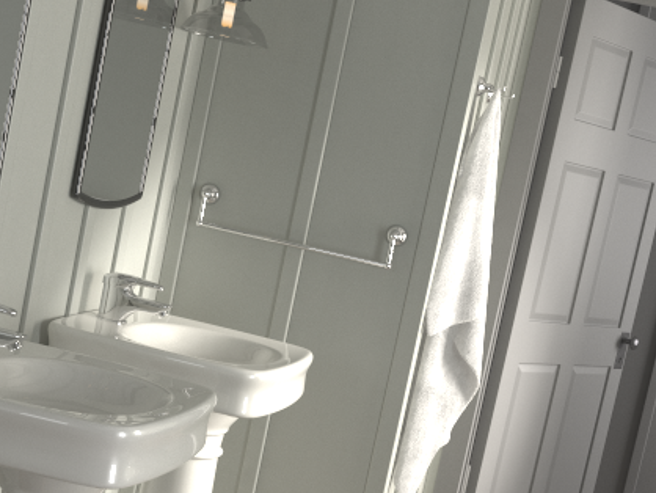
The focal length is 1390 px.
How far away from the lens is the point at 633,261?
5.32 metres

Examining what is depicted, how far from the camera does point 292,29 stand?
387 cm

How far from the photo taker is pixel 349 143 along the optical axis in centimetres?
384

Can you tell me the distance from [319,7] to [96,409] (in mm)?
1525

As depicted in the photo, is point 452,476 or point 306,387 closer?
point 306,387

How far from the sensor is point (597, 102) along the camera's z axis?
4903 millimetres

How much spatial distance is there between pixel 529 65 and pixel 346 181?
1.16 m

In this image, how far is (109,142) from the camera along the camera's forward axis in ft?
11.0

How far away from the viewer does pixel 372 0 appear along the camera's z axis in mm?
3814

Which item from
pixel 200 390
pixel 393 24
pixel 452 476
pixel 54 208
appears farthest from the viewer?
pixel 452 476

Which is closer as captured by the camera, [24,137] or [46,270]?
[24,137]

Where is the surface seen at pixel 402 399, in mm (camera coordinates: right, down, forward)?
(207, 424, 3819)

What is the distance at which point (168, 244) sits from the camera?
13.0 feet

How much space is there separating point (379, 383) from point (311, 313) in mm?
273

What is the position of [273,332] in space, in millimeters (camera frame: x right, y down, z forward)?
(-151, 241, 3890)

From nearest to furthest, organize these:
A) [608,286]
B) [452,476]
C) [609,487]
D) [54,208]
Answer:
1. [54,208]
2. [452,476]
3. [608,286]
4. [609,487]

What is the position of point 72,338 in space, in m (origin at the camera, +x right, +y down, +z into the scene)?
(-0.58, 0.21, 3.18)

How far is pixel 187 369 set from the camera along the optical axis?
312 centimetres

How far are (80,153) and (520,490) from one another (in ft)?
8.21

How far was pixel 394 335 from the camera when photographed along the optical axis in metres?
3.82

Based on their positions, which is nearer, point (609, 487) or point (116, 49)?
point (116, 49)

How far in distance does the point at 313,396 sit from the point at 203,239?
541 mm

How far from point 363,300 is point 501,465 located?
1.37 m
